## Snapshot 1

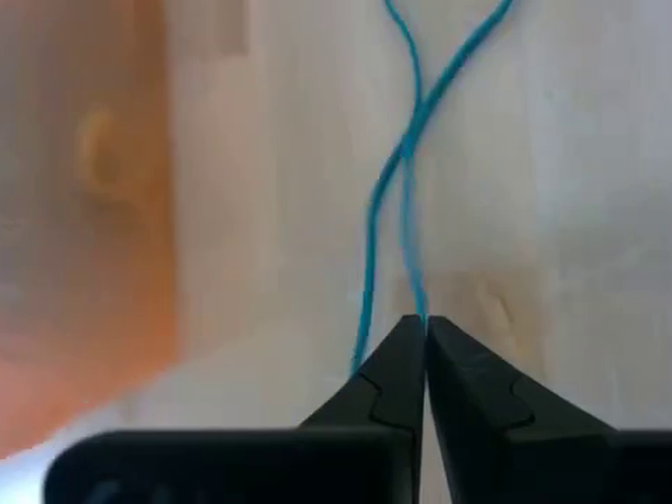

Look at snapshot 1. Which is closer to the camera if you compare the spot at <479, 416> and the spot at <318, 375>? The spot at <479, 416>.
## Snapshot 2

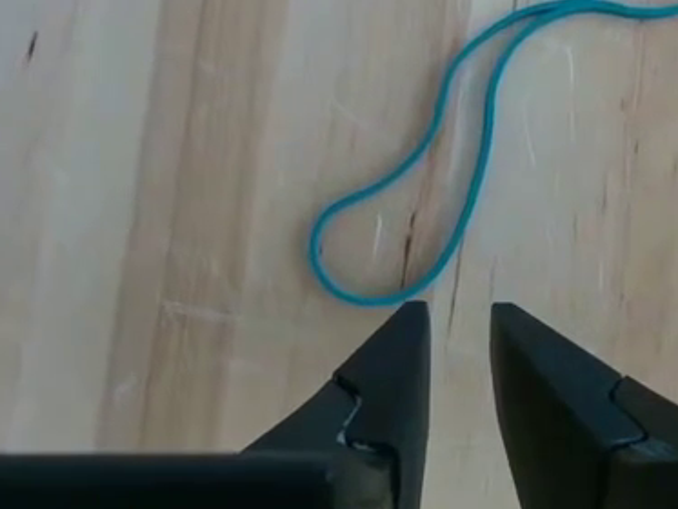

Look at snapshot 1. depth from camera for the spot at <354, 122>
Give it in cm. 14.4 cm.
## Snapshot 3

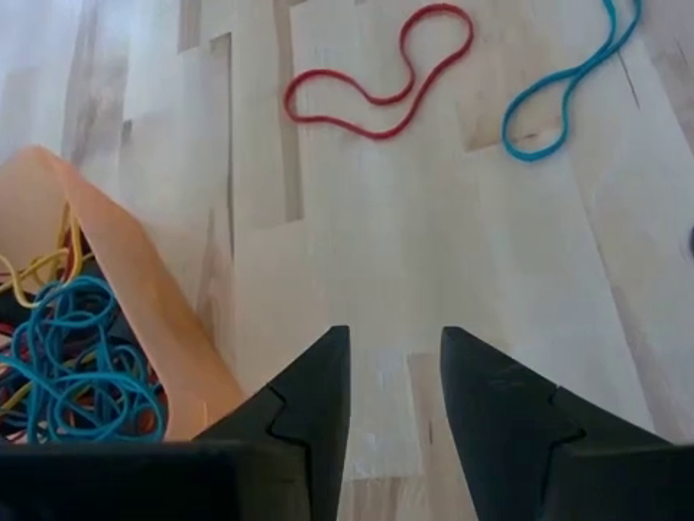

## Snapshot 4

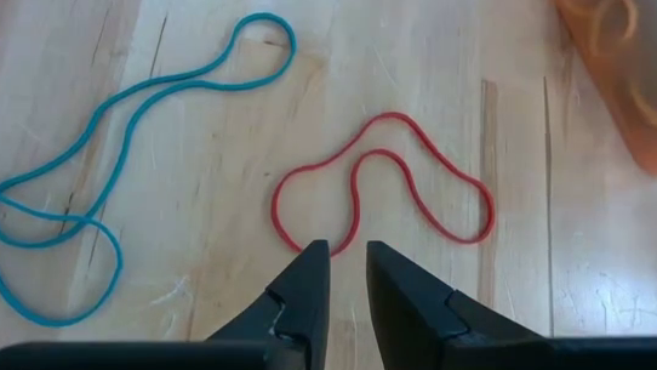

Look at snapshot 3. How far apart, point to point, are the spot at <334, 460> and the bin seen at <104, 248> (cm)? 17.2 cm.
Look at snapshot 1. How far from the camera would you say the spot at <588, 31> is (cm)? 12.1 cm.
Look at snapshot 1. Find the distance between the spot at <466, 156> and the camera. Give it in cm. 13.2 cm.
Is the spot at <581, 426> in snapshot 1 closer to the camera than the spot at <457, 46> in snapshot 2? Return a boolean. True
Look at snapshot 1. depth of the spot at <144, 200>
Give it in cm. 15.5 cm.
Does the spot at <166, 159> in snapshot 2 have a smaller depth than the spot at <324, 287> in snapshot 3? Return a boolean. True
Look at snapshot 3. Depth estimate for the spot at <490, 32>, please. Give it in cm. 24.6 cm.
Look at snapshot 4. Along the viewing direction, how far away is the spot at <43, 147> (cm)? 15.1 cm.
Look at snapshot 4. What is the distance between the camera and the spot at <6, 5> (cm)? 15.8 cm.
